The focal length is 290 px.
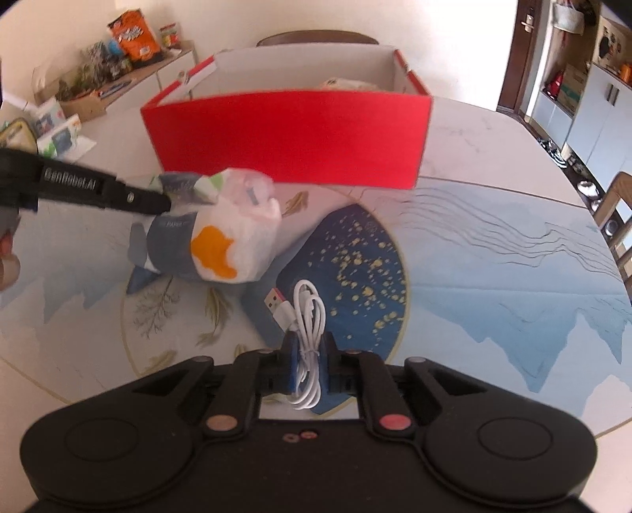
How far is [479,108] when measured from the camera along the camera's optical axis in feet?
1.458

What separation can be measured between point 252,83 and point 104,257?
33.4 centimetres

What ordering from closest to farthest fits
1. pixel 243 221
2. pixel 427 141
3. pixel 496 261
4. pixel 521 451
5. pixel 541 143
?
pixel 521 451 → pixel 243 221 → pixel 496 261 → pixel 427 141 → pixel 541 143

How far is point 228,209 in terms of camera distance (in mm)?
177

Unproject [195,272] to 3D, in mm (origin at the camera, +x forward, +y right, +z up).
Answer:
(184, -75, -2)

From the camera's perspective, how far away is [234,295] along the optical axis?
0.230 m

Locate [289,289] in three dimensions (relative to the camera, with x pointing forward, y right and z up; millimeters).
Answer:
(230, -16, -16)

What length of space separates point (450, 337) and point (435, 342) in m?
0.013

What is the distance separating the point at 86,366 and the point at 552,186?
0.595m

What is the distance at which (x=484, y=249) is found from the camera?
245mm

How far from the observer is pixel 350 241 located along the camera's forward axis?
0.840 feet

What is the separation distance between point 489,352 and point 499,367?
15 mm

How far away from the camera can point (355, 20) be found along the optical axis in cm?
79.3

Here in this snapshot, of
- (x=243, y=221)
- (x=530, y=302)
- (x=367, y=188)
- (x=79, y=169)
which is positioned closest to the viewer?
(x=79, y=169)

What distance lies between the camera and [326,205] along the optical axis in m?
0.284

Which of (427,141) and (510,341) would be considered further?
(427,141)

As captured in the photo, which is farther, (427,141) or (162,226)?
(427,141)

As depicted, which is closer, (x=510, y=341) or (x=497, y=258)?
(x=510, y=341)

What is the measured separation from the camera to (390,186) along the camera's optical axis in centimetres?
29.3

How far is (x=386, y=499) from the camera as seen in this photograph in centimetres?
3.6

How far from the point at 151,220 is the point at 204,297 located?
0.251 feet

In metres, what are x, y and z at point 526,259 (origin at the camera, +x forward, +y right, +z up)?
(0.236, 0.217, 0.010)

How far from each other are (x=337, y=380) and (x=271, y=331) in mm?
122
